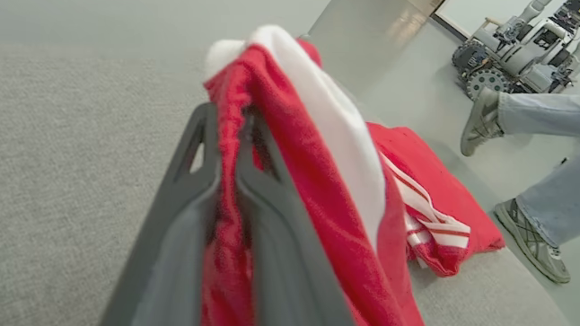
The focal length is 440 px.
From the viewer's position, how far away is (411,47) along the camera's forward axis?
297.6 cm

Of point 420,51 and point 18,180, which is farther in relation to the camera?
point 420,51

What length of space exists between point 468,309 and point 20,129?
0.369 metres

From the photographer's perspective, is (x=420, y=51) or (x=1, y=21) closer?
(x=1, y=21)

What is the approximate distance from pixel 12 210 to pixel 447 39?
3.919 meters

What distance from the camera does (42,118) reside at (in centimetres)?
25.6

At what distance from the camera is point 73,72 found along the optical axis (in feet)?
1.023

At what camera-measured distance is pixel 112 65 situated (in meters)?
0.351

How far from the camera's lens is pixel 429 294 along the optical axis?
377 mm

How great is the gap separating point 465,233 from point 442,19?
379.4cm

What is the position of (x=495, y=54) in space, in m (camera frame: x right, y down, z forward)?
(1.163, -0.631, 2.632)

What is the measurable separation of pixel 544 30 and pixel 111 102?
274.8cm

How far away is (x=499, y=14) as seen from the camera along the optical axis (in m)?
3.483

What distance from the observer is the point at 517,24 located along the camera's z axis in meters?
2.658

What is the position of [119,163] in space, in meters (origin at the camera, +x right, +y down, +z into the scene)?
(-0.107, 0.001, 0.268)

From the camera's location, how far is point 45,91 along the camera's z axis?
0.277 metres

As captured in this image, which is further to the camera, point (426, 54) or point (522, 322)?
point (426, 54)
